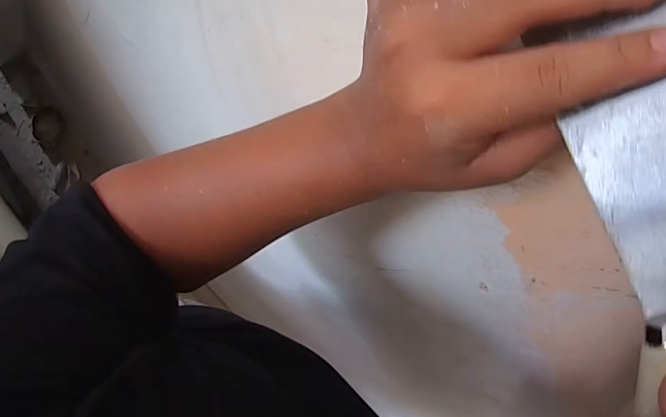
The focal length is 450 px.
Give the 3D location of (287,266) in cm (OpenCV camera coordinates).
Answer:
(-6.6, 8.4, 64.2)

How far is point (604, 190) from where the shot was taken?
0.12 meters

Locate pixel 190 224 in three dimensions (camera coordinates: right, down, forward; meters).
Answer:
(-0.081, 0.010, 0.246)

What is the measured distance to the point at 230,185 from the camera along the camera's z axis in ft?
0.78

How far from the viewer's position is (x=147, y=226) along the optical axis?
9.77 inches

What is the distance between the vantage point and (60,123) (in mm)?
1225

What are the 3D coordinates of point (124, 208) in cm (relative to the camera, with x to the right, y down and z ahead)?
(-12.6, 0.4, 24.9)

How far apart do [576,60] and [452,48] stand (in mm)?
40

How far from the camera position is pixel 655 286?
112 millimetres

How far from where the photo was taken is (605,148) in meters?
0.12

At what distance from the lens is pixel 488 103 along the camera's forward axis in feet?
0.42

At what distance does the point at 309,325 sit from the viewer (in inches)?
30.51

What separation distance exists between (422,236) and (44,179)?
1363 millimetres

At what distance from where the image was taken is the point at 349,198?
0.725 ft
